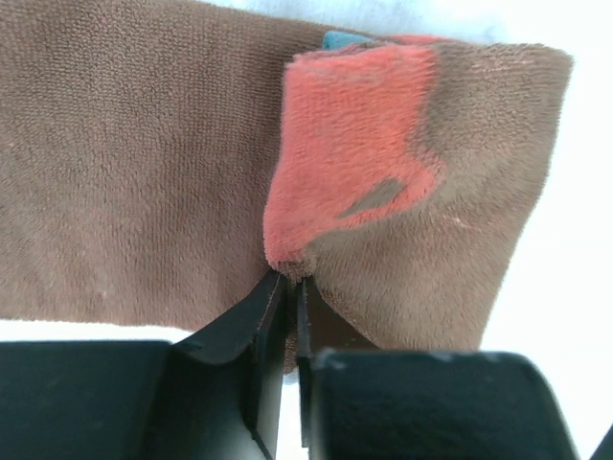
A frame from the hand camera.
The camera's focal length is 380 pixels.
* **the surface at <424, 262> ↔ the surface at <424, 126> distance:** 5 centimetres
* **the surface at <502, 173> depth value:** 13 centimetres
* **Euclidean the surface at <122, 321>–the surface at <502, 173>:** 16 centimetres
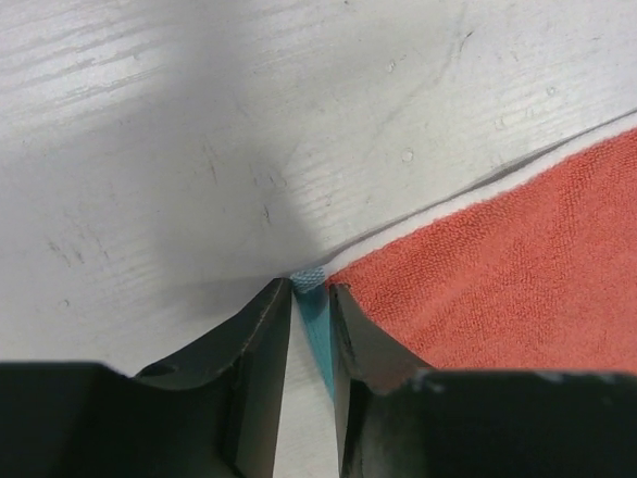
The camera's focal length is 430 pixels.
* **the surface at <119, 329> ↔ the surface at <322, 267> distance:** 7 centimetres
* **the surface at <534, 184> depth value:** 16 centimetres
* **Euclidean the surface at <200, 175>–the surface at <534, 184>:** 12 centimetres
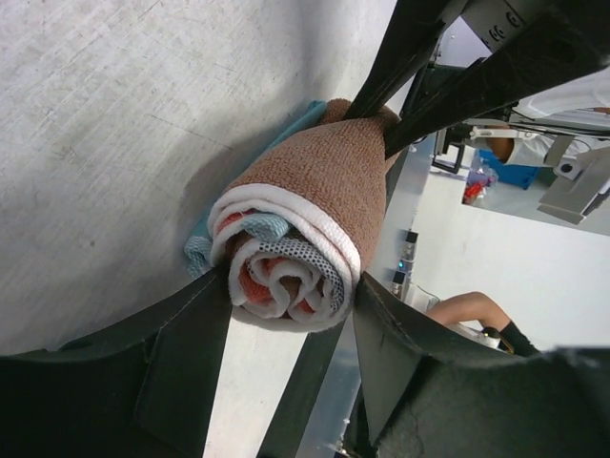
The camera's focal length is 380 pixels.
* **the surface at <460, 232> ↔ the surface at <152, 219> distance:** 283 centimetres
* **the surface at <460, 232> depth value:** 269 centimetres
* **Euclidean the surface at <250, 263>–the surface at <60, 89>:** 7 centimetres
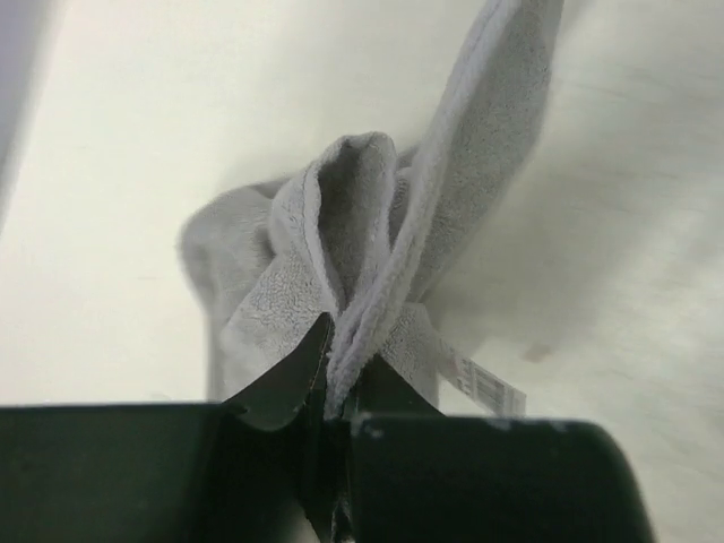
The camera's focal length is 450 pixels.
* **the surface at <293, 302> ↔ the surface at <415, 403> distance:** 11 centimetres
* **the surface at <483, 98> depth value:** 18 centimetres
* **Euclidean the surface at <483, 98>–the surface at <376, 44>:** 6 centimetres
